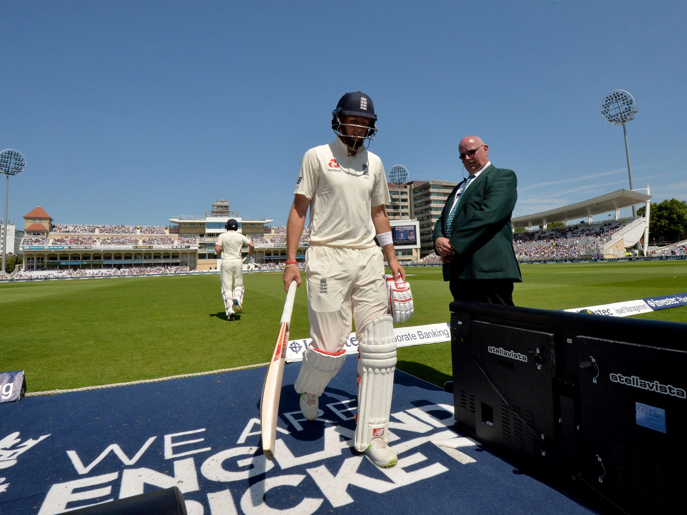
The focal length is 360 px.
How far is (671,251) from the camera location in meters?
47.4

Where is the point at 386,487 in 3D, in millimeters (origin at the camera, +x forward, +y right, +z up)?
(2031, 241, -1297)

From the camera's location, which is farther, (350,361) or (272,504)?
(350,361)

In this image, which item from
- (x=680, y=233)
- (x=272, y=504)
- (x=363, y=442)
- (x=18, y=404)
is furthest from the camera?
(x=680, y=233)

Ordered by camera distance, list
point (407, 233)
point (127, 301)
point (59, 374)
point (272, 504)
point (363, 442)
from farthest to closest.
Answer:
point (407, 233), point (127, 301), point (59, 374), point (363, 442), point (272, 504)

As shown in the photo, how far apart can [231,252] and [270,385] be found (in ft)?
23.9

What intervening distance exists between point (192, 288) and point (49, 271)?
2500 inches

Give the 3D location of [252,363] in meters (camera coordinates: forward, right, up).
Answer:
(4.73, -1.19, -1.39)

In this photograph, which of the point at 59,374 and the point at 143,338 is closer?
the point at 59,374

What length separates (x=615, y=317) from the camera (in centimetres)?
165

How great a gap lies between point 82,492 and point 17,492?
0.37 meters

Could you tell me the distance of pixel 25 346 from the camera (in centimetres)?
593

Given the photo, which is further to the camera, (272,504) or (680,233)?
(680,233)

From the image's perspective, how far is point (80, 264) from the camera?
71625mm

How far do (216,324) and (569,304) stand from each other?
883cm

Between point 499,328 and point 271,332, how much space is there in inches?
207

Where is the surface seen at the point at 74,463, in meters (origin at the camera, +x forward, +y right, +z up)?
(2.31, -1.72, -1.33)

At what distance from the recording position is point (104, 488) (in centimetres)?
204

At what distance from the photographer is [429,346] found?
17.8 feet

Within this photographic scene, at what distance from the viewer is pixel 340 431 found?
9.07 feet

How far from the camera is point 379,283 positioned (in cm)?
258

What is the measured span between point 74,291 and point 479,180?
78.3 ft

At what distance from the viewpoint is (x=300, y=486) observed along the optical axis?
2.05 m
